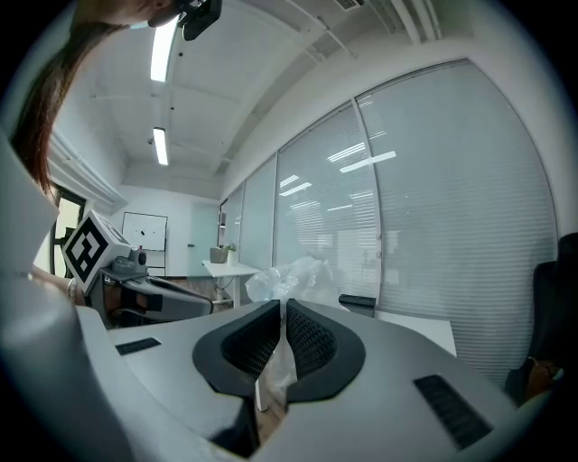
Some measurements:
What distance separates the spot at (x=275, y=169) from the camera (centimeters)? 161.5 centimeters
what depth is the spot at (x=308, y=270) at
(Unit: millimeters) 126 millimeters
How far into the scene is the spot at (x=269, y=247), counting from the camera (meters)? 1.562 meters
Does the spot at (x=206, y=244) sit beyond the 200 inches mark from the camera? No
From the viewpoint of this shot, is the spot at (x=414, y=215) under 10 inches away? No
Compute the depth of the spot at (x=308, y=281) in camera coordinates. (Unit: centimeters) 11.9 centimeters
